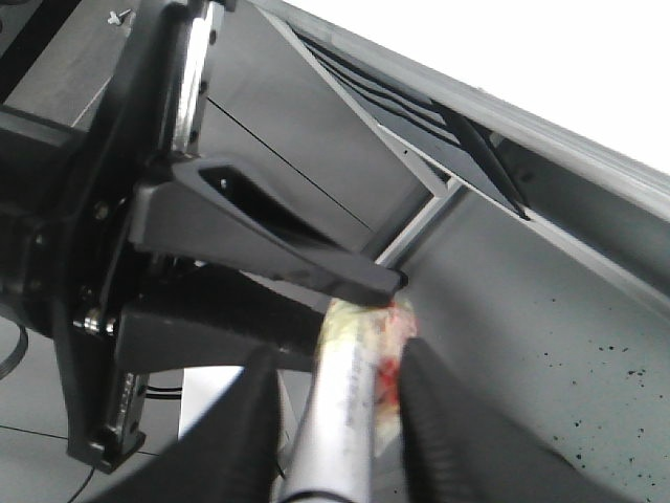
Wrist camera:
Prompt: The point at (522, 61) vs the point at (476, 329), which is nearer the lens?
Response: The point at (522, 61), I think.

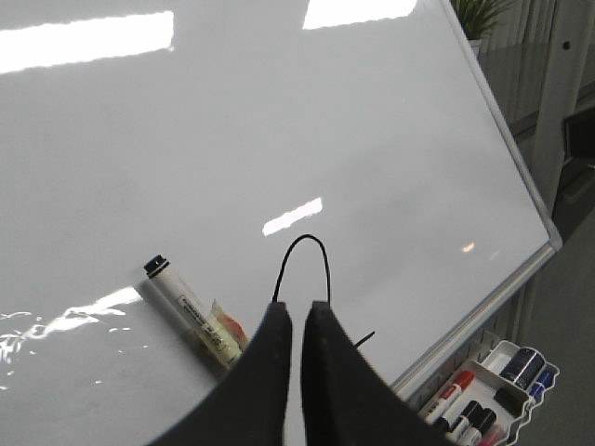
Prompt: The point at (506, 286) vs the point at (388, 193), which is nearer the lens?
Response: The point at (388, 193), I think.

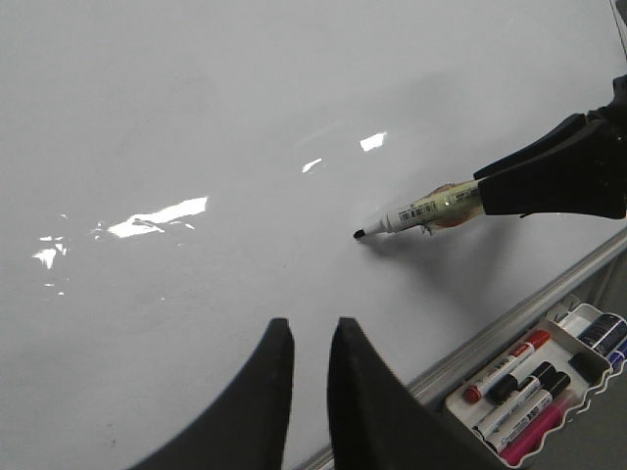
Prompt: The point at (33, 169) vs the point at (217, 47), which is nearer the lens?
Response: The point at (33, 169), I think.

